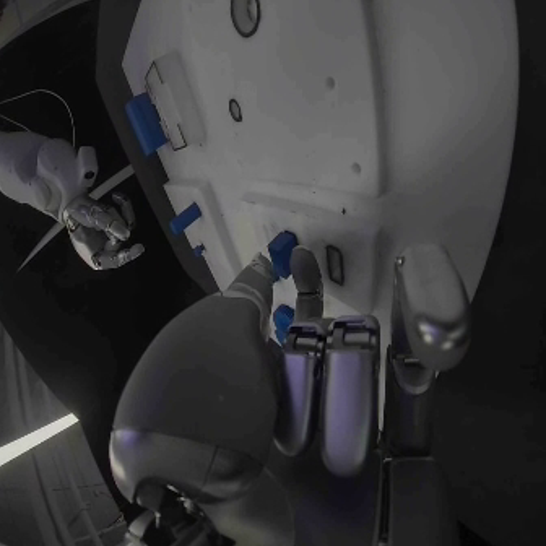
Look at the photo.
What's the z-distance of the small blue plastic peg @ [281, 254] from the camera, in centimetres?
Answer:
The depth is 14.6 cm.
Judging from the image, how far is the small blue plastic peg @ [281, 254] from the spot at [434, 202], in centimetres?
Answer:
Roughly 9.4 cm.
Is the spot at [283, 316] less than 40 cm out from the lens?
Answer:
yep
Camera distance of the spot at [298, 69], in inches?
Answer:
3.3 in, roughly.
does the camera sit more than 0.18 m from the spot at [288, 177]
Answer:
nope
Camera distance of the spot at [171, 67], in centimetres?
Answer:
14.3 cm, roughly.
